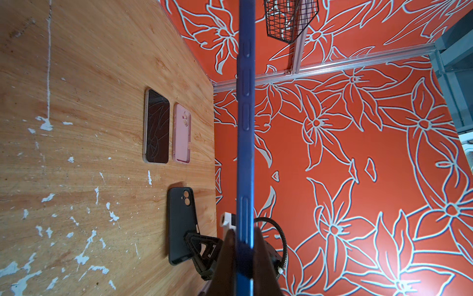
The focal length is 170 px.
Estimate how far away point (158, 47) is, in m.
0.408
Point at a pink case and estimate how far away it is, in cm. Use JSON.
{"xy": [181, 126], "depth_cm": 46.2}
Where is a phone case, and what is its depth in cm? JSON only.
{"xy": [183, 224], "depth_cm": 39.6}
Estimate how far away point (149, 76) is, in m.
0.368
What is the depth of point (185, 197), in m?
0.427
